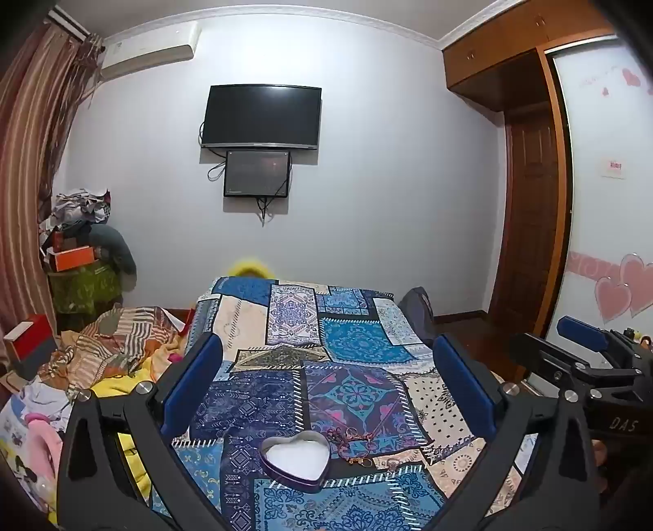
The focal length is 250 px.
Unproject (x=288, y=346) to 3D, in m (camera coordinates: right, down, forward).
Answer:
(-0.109, 0.230, 0.669)

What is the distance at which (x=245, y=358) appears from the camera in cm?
58.6

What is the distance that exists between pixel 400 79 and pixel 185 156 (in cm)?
162.9

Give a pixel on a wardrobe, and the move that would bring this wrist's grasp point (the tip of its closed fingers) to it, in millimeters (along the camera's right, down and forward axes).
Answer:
(530, 203), offset (1664, -526, 1386)

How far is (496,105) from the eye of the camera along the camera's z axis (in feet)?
5.089

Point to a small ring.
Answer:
[392,464]

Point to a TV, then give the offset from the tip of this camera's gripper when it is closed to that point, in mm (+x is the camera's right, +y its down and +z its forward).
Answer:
(260,116), offset (-405, -931, 1172)

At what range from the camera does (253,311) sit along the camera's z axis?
2.599 feet

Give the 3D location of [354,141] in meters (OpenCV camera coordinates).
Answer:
(0.175, -0.805, 1.523)

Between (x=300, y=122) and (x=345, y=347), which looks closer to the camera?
(x=345, y=347)

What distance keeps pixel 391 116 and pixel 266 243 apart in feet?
4.092

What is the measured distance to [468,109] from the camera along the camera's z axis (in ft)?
5.341

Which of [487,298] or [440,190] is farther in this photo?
[487,298]

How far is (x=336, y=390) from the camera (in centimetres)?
42.7

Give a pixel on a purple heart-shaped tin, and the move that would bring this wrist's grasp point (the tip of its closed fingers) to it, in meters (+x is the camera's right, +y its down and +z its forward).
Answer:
(296, 459), offset (-0.041, 0.226, 0.127)

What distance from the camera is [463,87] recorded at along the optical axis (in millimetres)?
1445

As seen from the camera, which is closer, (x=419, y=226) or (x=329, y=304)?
(x=329, y=304)

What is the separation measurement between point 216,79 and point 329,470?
196.0cm

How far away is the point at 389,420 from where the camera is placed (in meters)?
0.377

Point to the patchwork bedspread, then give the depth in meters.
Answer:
[351, 339], 0.772 meters

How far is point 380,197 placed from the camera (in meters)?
1.647

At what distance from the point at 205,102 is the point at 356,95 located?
1022 millimetres
